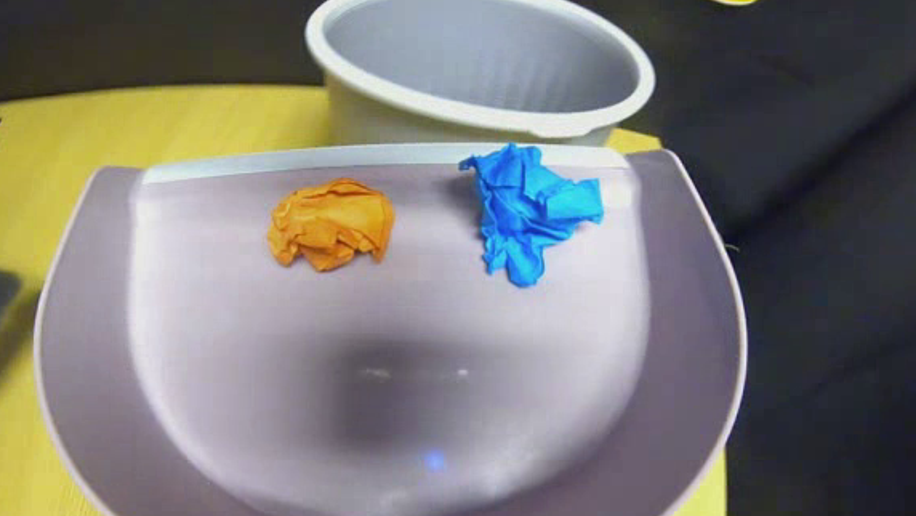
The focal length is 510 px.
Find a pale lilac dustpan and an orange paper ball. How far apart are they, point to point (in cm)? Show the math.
Pale lilac dustpan: pixel (393, 417), depth ≈ 16.0 cm
Orange paper ball: pixel (330, 223), depth ≈ 16.3 cm
Offset across the image ≈ 7.4 cm
Depth offset = 16.3 - 16.0 = 0.3 cm
Total distance = sqrt(offset across the image^2 + depth offset^2) = sqrt(7.4^2 + 0.3^2) = 7.4 cm
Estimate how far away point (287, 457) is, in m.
0.15
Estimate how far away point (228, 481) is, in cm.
15.0
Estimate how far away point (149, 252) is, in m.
0.17
